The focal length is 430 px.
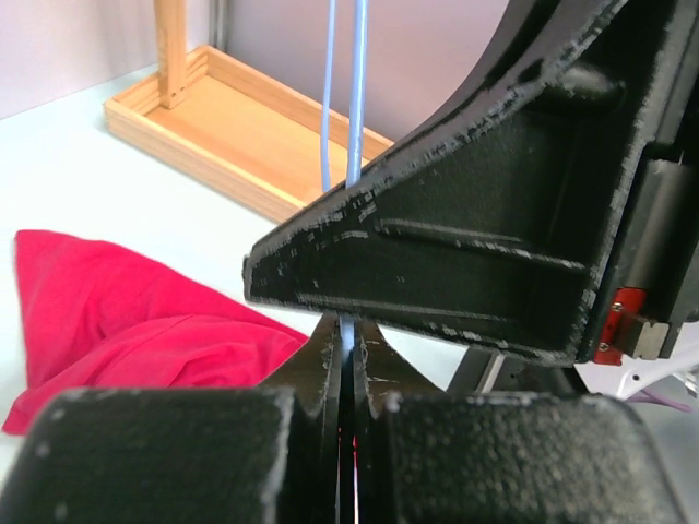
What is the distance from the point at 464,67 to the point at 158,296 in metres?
0.528

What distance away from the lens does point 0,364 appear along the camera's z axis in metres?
0.418

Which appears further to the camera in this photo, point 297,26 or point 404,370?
point 297,26

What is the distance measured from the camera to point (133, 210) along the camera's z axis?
56.1cm

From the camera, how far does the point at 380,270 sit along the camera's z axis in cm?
10.8

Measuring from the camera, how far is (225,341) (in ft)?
1.416

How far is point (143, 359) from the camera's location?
39.1 centimetres

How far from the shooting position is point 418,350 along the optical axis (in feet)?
1.867

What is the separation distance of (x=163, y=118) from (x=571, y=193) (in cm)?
69.4

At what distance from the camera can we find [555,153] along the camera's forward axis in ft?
0.339

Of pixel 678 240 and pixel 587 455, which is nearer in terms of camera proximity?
pixel 587 455

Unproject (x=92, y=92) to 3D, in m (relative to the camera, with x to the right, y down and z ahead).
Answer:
(-0.406, -0.269, 0.657)

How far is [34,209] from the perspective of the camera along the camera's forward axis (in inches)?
20.46

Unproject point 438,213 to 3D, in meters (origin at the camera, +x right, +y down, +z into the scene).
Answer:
(0.021, -0.013, 0.105)

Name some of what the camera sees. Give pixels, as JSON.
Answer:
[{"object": "blue hanger wire", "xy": [357, 98]}]

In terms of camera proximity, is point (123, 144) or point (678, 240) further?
point (123, 144)

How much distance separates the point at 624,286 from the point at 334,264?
70 mm

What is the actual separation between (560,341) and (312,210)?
69mm
